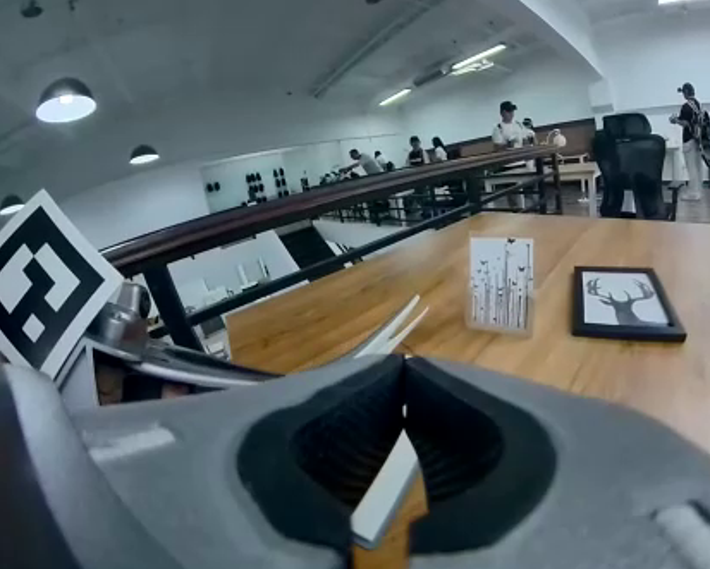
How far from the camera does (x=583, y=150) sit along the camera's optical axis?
3.328m

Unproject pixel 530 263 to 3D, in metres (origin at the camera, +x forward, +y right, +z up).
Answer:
(0.300, 0.232, 0.020)

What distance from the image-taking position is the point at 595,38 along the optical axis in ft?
6.381

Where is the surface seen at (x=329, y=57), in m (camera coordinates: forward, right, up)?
(3.546, -0.623, 3.917)

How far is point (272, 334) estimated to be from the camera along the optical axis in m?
0.507

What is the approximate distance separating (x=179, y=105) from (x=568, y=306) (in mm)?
6014

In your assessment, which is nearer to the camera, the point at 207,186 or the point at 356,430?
the point at 356,430

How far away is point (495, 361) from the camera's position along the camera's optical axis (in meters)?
0.303

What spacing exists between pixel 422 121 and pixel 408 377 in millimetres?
6079

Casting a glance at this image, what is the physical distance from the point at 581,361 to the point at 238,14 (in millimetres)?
4180

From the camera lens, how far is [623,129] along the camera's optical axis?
0.907 metres

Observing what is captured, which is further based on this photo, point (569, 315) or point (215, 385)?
point (569, 315)

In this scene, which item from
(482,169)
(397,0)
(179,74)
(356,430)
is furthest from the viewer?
(179,74)

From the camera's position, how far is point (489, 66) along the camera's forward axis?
3.517 metres

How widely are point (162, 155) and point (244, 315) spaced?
537.7cm

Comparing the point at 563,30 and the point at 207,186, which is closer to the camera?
the point at 563,30

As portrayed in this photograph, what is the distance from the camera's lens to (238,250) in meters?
4.962

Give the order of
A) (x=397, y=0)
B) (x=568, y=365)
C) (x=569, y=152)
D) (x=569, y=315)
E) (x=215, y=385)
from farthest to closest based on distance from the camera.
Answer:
(x=569, y=152)
(x=397, y=0)
(x=569, y=315)
(x=568, y=365)
(x=215, y=385)

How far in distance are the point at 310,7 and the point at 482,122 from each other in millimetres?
4001

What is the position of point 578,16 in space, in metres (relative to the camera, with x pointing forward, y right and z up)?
(1.565, 3.061, 3.674)

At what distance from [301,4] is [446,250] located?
370.0cm

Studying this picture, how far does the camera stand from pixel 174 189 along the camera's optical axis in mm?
4449

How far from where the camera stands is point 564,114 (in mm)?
3257
